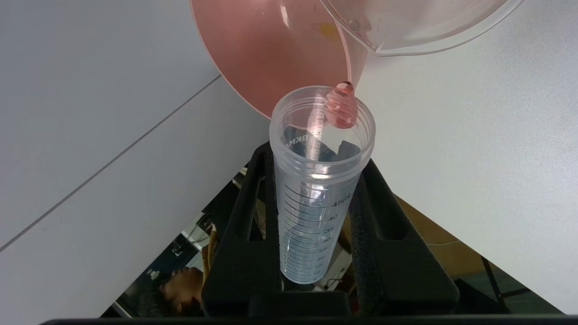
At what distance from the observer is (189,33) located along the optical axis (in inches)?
13.44

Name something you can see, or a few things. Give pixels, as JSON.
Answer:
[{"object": "red-pigment test tube", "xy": [321, 199]}, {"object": "red drop", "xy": [341, 106]}]

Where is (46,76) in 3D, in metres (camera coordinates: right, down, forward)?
(-0.198, -0.069, 0.238)

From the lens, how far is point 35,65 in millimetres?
226

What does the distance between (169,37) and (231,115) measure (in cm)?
24.8

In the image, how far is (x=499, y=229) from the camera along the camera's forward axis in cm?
30.0

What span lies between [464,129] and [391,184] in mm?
136

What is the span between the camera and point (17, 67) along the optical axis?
0.217 m

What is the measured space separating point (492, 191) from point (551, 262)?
0.099 m

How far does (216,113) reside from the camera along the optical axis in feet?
1.670

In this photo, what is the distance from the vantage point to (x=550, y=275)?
298mm

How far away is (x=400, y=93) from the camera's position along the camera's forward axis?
10.42 inches

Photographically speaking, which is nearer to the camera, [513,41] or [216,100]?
[513,41]

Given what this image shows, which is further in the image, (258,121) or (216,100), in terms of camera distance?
(258,121)

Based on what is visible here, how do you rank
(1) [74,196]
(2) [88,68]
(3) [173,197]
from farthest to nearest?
(3) [173,197] → (1) [74,196] → (2) [88,68]

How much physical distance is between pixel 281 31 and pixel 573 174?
263 mm

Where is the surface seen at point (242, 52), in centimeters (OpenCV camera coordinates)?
(-4.2, -10.4, 27.9)

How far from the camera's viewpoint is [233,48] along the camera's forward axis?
10.78 inches
